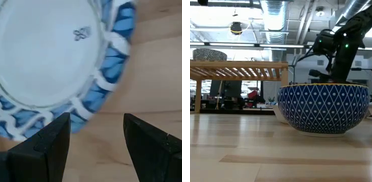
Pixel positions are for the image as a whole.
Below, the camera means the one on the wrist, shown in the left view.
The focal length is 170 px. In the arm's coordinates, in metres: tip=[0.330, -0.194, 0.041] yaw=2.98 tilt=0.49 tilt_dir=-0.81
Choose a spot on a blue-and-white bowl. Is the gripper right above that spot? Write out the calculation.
Blue-and-white bowl: pixel (37, 55)
Where the gripper would land: (115, 107)
Gap right in the image ≈ -0.080 m
Gap up in the image ≈ 0.052 m
Image right, in the arm's axes = (cos(yaw), sin(yaw)) = (cos(2.98), sin(2.98)) = (-0.987, 0.161)
Image up, in the arm's axes = (-sin(yaw), cos(yaw)) = (-0.161, -0.987)
Move = gap right × image right + gap up × image up = -0.080 × (-0.987, 0.161) + 0.052 × (-0.161, -0.987) = (0.071, -0.064) m
Goal = tip + move = (0.330, -0.194) + (0.071, -0.064) = (0.401, -0.258) m
Distance to move = √(0.071² + (-0.064)²) = 0.096 m
Lined up (within 0.02 m)? 0.096 ≥ 0.02, so no
